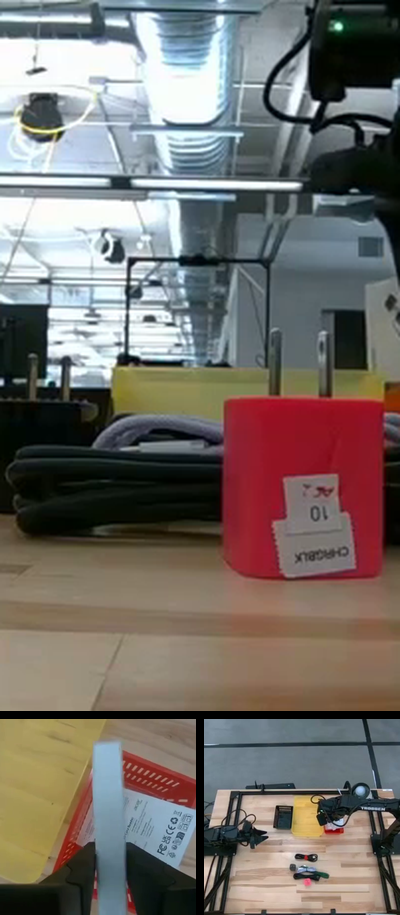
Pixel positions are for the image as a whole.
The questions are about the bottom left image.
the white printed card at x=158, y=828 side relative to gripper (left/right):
right
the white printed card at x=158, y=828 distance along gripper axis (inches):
3
